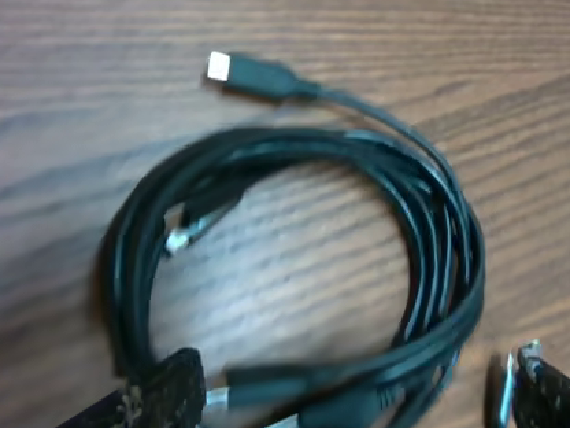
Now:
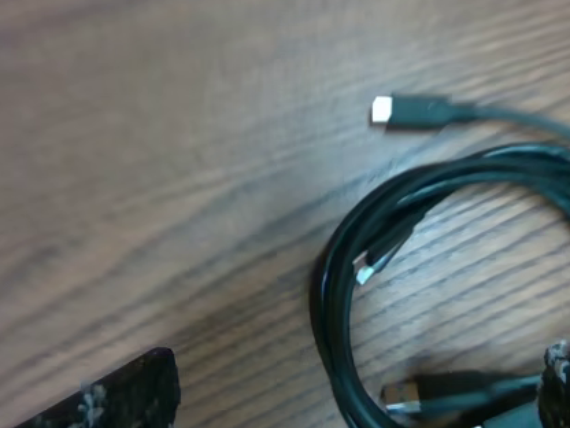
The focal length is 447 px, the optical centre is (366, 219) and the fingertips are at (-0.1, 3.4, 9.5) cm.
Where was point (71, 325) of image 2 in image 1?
out of view
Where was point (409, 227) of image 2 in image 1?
[237, 192]
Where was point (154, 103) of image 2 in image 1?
out of view
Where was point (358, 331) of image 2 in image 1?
[160, 312]
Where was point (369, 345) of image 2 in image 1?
[171, 329]
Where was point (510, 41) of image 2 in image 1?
[356, 37]
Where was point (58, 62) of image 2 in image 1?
out of view
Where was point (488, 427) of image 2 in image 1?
[304, 419]
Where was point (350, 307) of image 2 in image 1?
[153, 279]
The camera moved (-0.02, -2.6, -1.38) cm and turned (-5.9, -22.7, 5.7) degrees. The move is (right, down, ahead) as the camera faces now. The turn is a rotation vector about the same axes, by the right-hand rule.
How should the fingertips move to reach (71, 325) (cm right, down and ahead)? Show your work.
Same point in image 1: out of view, so can't triangulate
Depth by eye ~ 17.1 cm
Right of the camera = (x - centre x) * depth / focal length = (71 - 366) * 17.1 / 447 = -11.3 cm
Down from the camera = (y - centre y) * depth / focal length = (325 - 219) * 17.1 / 447 = 4.1 cm
Offset = (right, down, depth) - fingertips = (-11.3, 4.1, 17.1) - (-0.1, 3.4, 9.5) = (-11.2, 0.7, 7.6) cm
Would the fingertips close on that exact spot? no
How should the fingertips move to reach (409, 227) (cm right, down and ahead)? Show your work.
Same point in image 1: (237, 192)
Lens distortion: small
Without the rotation = (237, 192) rotated by (5.9, 22.7, -5.7) degrees = (413, 150)
Parallax in y = 150 - 227 = -77 px
Pixels from centre = 150 - 219 = -69 px
Depth = (focal length * move down - pixels from centre * move ahead) / parallax = (447 * (-2.6) - (-69) * (-1.38)) / (-77) = (-1162.2 - 95.22) / (-77) = -1257.42 / (-77) = 16.3 cm
Right of the camera = (x - centre x) * depth / focal length = (409 - 366) * 16.3 / 447 = 1.6 cm
Down from the camera = (y - centre y) * depth / focal length = (227 - 219) * 16.3 / 447 = 0.3 cm
Offset = (right, down, depth) - fingertips = (1.6, 0.3, 16.3) - (-0.1, 3.4, 9.5) = (1.7, -3.1, 6.8) cm
Would the fingertips close on that exact spot? no
